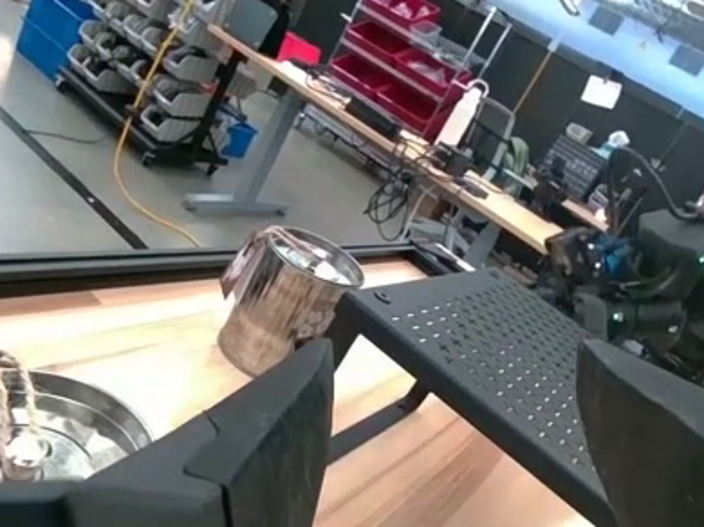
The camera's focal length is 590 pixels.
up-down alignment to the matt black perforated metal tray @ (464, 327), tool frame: down: 75 mm
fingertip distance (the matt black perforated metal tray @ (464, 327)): 193 mm
